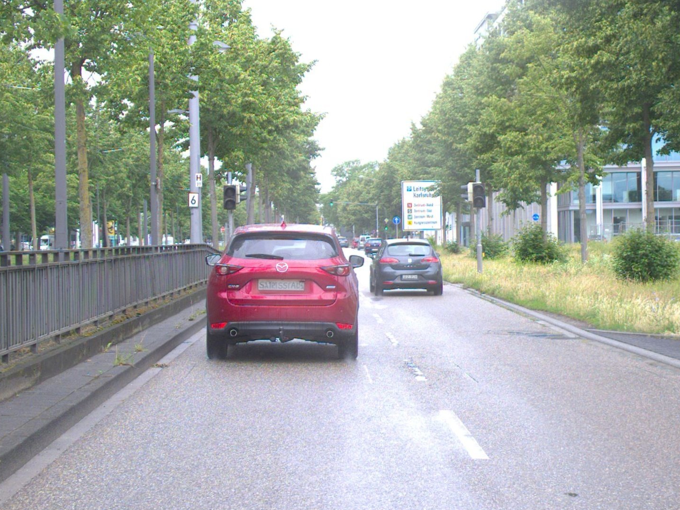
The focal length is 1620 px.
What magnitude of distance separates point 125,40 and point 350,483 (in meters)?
13.1

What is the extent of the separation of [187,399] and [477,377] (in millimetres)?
3900

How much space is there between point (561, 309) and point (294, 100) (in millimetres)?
21844

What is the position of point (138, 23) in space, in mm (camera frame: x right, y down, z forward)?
(-2886, -3287, 23308)

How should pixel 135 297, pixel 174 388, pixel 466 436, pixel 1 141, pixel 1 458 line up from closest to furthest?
pixel 1 458, pixel 466 436, pixel 174 388, pixel 135 297, pixel 1 141

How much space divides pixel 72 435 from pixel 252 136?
1688 inches

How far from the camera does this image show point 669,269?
41952mm

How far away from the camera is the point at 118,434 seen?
1244 cm

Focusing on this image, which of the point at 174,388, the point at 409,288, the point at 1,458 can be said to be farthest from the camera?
the point at 409,288

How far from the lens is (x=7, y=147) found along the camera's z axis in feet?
237

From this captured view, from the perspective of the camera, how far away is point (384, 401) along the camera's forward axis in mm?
15115

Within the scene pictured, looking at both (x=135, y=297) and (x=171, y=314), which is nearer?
(x=135, y=297)

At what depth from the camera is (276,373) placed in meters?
18.3

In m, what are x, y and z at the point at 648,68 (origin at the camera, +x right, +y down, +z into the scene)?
(6.80, -4.09, 35.68)

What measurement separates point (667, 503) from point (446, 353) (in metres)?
12.3

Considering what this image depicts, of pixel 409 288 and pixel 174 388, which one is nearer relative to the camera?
pixel 174 388

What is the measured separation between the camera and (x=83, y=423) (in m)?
12.7

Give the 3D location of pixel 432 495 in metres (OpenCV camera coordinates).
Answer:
(0.56, 1.43, 9.74)

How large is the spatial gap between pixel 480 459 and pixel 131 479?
93.7 inches

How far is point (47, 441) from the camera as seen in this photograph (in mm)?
11170

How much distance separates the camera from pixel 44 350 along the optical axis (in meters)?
15.1

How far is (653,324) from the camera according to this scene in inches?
987

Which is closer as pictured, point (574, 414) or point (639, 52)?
point (574, 414)
